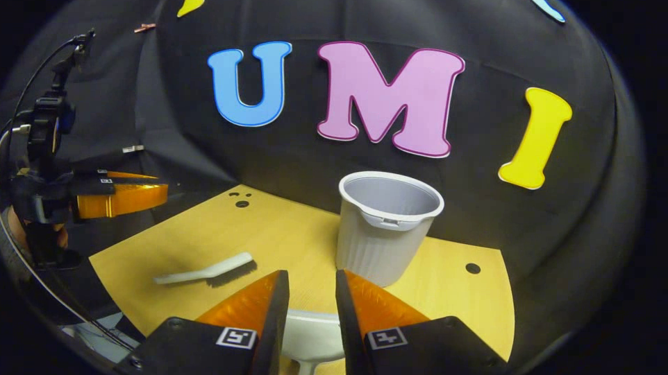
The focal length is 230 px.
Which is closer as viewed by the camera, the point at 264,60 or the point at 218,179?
the point at 264,60

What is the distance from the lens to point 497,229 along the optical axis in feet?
1.822

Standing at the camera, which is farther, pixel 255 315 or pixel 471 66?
pixel 471 66

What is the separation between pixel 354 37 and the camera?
0.403 metres

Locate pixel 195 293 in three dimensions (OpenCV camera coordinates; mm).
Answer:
(-312, 288, 384)

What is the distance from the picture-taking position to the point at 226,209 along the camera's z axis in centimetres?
77.0

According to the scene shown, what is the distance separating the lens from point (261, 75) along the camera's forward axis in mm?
532

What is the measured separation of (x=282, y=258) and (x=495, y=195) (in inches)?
24.74

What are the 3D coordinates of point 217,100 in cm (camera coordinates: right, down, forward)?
(-38.5, -33.2, 61.4)

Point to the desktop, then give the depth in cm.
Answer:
(284,238), 65.3 cm

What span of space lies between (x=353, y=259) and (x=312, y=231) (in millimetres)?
268

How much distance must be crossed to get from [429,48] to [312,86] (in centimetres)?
31.6

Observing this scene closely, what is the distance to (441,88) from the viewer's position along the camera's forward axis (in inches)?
16.18

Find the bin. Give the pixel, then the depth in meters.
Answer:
(386, 226), 0.372 meters

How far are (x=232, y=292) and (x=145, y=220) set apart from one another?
0.724 metres

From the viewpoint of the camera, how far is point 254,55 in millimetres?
495

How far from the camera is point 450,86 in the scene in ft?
1.319

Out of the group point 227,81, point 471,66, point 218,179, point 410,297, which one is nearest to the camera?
point 471,66

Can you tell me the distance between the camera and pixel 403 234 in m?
0.386
